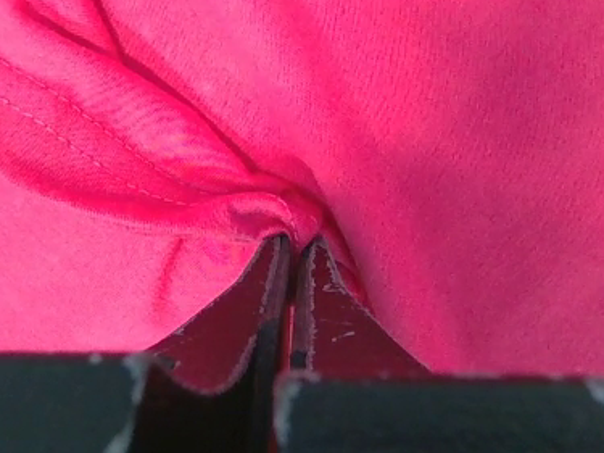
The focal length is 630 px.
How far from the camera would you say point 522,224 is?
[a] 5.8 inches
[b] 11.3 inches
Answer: a
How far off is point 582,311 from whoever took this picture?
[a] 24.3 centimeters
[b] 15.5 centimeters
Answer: b
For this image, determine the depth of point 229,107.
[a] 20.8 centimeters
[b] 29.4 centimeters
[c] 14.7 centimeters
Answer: c
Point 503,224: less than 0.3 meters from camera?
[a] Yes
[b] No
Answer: a
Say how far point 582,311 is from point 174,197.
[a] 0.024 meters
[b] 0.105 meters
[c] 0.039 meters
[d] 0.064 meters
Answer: b
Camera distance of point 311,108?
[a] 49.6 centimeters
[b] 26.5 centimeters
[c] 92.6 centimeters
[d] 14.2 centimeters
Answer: d
